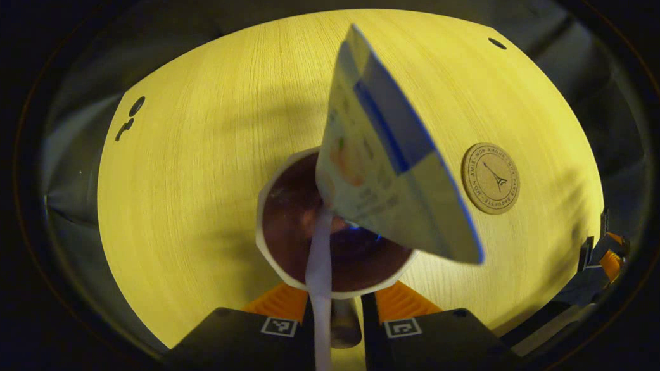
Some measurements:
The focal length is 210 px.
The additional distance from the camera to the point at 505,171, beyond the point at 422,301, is 10.4 cm.
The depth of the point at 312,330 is 7.1 cm.
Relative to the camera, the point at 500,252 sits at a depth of 16.7 cm.
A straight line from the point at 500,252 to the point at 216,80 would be 46.2 cm long.
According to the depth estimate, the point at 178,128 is 20.9 cm from the camera.
